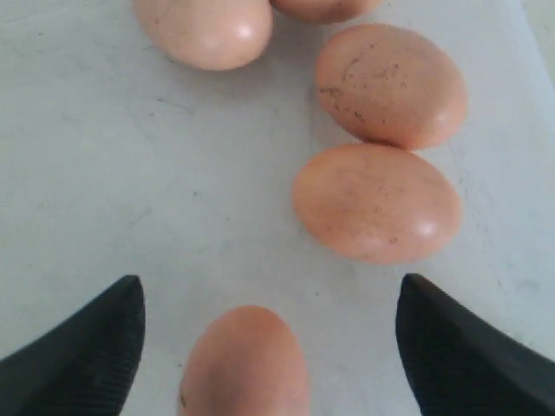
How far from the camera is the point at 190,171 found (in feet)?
0.60

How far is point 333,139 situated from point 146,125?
8.2 cm

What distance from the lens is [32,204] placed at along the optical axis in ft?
0.59

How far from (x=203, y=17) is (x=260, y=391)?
4.65 inches

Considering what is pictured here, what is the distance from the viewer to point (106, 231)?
179mm

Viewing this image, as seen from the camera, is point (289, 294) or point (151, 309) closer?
point (151, 309)

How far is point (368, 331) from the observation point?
17.4cm

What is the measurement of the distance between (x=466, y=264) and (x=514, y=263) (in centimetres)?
2.0

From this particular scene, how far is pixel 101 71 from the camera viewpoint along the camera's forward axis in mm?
189

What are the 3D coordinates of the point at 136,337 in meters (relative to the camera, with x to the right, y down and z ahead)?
(-0.033, 0.035, 0.102)

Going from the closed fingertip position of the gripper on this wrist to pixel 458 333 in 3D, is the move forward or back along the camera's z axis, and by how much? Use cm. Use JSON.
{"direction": "back", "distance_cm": 3.5}

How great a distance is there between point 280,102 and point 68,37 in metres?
0.10

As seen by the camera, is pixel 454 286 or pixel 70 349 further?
pixel 454 286

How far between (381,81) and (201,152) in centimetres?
8.2

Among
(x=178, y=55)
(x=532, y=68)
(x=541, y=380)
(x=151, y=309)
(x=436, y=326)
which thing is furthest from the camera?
(x=532, y=68)

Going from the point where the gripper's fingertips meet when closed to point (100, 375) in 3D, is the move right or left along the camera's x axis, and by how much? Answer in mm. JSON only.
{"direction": "left", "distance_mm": 33}

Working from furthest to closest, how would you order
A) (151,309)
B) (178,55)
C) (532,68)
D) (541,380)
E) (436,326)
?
(532,68), (178,55), (151,309), (436,326), (541,380)

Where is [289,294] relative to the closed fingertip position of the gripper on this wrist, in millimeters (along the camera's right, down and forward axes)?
(6, 11, 56)

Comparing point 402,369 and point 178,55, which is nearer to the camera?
point 402,369

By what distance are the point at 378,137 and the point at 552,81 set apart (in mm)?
101

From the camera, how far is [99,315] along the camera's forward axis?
0.09 meters

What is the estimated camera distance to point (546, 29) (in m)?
0.20

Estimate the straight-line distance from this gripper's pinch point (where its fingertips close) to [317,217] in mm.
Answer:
35

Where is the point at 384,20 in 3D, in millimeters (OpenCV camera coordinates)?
(49, -77, 195)

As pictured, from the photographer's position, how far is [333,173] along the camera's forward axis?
14.3cm

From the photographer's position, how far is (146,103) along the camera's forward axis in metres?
0.19

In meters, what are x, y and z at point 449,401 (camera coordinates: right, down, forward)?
(0.033, 0.040, 0.082)
